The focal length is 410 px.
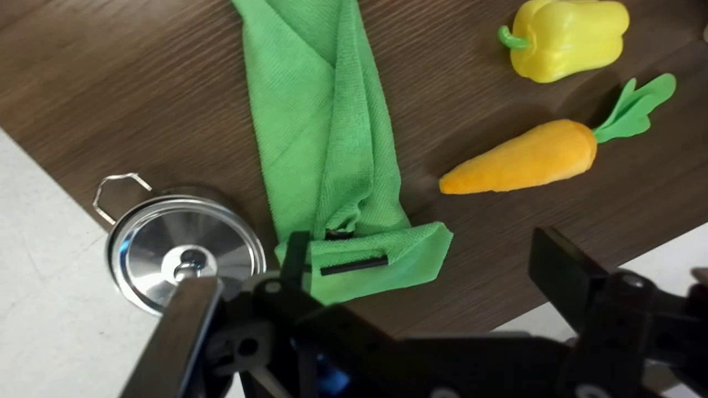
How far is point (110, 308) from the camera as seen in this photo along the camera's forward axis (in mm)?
1213

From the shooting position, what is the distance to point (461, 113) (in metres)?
0.294

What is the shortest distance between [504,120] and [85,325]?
1.385m

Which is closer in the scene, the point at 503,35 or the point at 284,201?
the point at 503,35

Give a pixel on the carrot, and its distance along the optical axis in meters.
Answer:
(522, 161), 0.287 meters

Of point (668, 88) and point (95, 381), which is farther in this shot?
point (95, 381)

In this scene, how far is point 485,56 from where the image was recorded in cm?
27.8

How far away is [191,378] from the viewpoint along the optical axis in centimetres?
8.2

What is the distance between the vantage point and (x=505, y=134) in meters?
0.303

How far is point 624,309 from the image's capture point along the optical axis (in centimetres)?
9.9

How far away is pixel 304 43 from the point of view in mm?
259

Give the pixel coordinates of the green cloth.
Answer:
[327,127]

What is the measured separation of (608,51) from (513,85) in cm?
6.0

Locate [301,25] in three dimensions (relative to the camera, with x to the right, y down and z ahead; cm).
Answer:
(-3.4, -11.0, 25.4)

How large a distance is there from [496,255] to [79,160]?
0.330 metres

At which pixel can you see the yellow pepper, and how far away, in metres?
[569,41], 0.240 metres

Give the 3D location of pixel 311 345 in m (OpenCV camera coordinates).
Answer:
(-0.011, 0.035, 0.097)

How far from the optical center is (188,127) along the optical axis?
28.1 cm

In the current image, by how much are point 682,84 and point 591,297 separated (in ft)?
0.868

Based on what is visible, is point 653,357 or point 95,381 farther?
point 95,381
